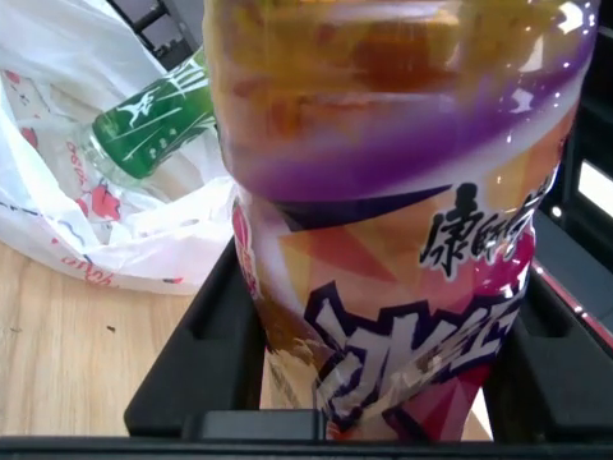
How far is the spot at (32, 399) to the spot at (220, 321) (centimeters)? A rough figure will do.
17

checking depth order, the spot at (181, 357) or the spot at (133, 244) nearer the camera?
spot at (181, 357)

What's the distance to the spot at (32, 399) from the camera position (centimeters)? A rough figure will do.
20

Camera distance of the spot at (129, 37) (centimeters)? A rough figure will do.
42

